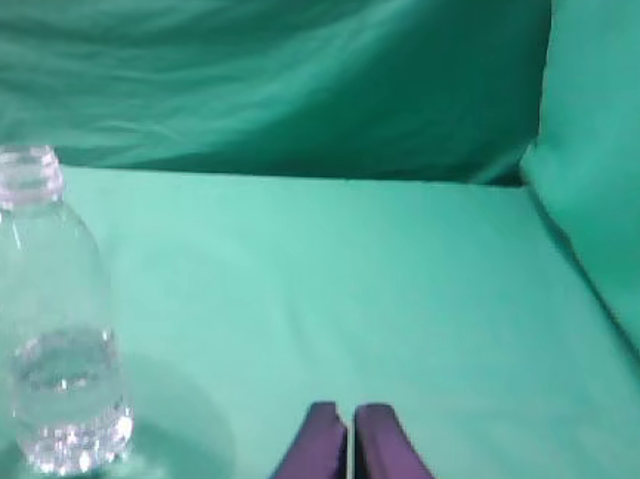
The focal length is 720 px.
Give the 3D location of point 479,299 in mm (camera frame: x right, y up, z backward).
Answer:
(118, -44, -531)

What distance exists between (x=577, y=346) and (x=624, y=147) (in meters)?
0.14

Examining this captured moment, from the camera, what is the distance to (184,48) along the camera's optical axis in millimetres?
709

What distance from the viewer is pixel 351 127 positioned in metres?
0.73

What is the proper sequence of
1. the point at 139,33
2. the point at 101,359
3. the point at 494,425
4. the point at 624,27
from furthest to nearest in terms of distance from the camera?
1. the point at 139,33
2. the point at 624,27
3. the point at 494,425
4. the point at 101,359

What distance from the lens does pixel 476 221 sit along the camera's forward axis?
0.64 meters

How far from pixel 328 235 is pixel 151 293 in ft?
0.52

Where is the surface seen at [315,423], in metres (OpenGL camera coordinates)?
(-0.001, -0.027, -0.109)

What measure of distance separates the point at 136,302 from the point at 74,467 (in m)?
0.17

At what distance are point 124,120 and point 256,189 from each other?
0.16 meters

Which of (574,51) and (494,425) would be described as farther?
(574,51)

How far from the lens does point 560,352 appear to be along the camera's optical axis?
0.48 metres

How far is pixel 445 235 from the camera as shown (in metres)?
0.62

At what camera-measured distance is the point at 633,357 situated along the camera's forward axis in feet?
1.55

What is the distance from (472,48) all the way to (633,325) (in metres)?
0.32

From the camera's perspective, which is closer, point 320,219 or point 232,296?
point 232,296

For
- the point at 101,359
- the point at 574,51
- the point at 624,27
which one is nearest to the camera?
the point at 101,359

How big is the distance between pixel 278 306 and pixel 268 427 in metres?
0.12

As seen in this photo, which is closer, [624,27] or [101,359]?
[101,359]

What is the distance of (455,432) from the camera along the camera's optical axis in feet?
1.35

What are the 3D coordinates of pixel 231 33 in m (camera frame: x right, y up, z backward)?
(-0.084, 0.196, -0.696)

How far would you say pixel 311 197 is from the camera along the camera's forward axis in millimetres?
685

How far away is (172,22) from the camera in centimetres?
69.8
